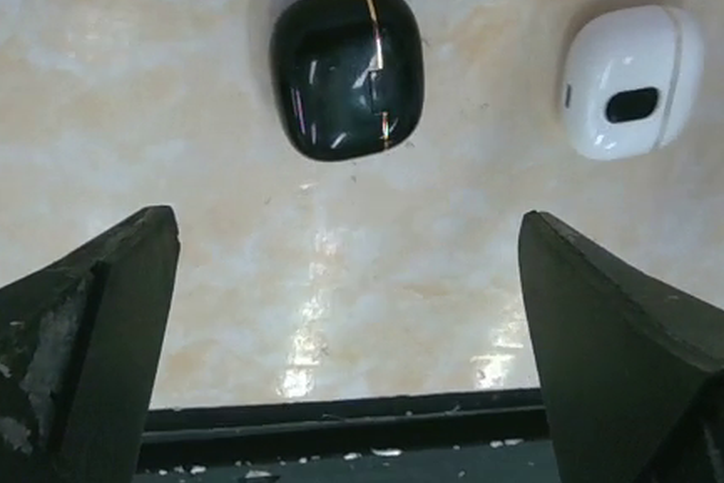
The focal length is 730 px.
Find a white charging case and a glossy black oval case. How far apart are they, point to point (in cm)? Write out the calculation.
White charging case: at (637, 50), depth ≈ 22.5 cm
Glossy black oval case: at (346, 44), depth ≈ 20.0 cm
Gap in the image plane ≈ 9.1 cm
Depth gap = 22.5 − 20.0 = 2.5 cm
Distance = √(gap in the image plane² + depth gap²) = √(9.1² + 2.5²) = 9.4 cm
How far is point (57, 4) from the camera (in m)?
0.20
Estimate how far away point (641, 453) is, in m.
0.09
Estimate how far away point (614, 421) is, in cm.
9.6
